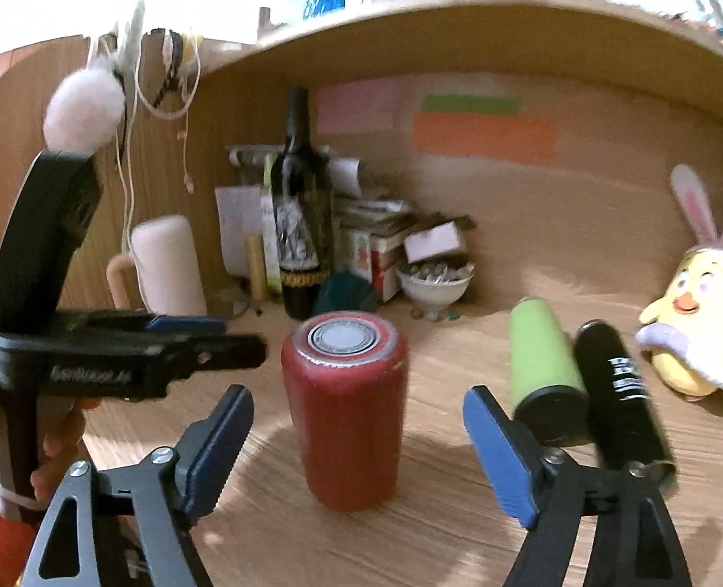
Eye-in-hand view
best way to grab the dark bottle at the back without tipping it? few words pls Grip the body, keep it upright
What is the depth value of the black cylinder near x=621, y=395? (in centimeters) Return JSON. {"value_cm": 17.9}
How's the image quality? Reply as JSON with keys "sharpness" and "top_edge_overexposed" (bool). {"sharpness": "somewhat soft", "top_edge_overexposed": true}
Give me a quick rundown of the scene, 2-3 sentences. A gripper's open jaws are in the foreground over a wooden surface, with a red cylinder standing between them and another black gripper-like device held by a hand at left. To the right, a green cylinder and a black one lie on their sides near a yellow chick plush with bunny ears. At the back are a dark bottle, a pile of papers and boxes, and a white bowl of small items against a wooden panel with colored paper stuck on it.
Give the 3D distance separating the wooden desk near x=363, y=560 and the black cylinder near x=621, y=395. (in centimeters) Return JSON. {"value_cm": 22.3}
